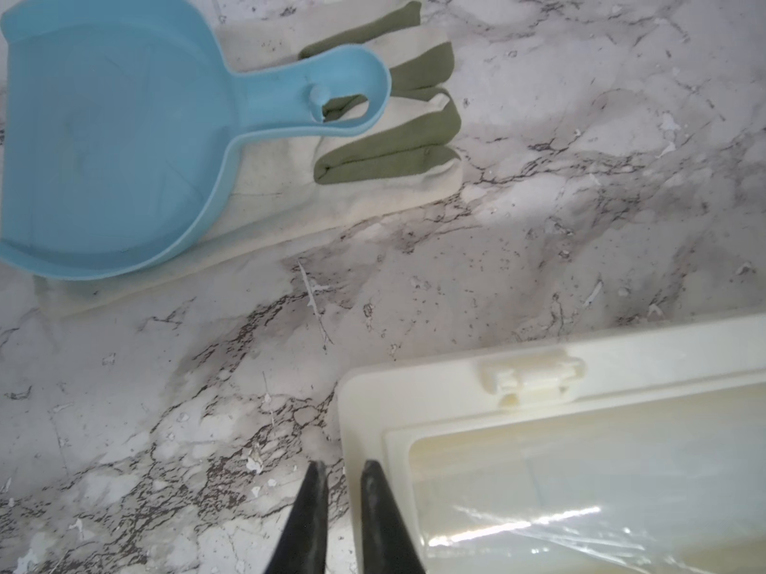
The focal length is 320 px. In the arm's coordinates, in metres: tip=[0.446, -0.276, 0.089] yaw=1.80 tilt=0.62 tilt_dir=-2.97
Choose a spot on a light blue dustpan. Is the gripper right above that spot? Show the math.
Light blue dustpan: pixel (113, 144)
Spot straight below the gripper: (333, 417)
Error right in the image ≈ -0.118 m
Error up in the image ≈ 0.135 m
Image right, in the arm's axes = (cos(yaw), sin(yaw)) = (cos(1.80), sin(1.80)) = (-0.227, 0.974)
Image up, in the arm's axes = (-sin(yaw), cos(yaw)) = (-0.974, -0.227)
Move = error right × image right + error up × image up = -0.118 × (-0.227, 0.974) + 0.135 × (-0.974, -0.227) = (-0.105, -0.146) m
New position = tip + move = (0.446, -0.276) + (-0.105, -0.146) = (0.341, -0.422) m
Length of the move = √((-0.105)² + (-0.146)²) = 0.180 m
Lined up (within 0.02 m)? 0.180 ≥ 0.02, so no
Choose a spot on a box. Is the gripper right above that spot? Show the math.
Box: pixel (571, 378)
Spot straight below the gripper: (333, 417)
Error right in the image ≈ 0.072 m
Error up in the image ≈ 0.025 m
Image right, in the arm's axes = (cos(yaw), sin(yaw)) = (cos(1.80), sin(1.80)) = (-0.227, 0.974)
Image up, in the arm's axes = (-sin(yaw), cos(yaw)) = (-0.974, -0.227)
Move = error right × image right + error up × image up = 0.072 × (-0.227, 0.974) + 0.025 × (-0.974, -0.227) = (-0.041, 0.064) m
New position = tip + move = (0.446, -0.276) + (-0.041, 0.064) = (0.405, -0.212) m
Length of the move = √((-0.041)² + 0.064²) = 0.076 m
Lined up (within 0.02 m)? 0.076 ≥ 0.02, so no
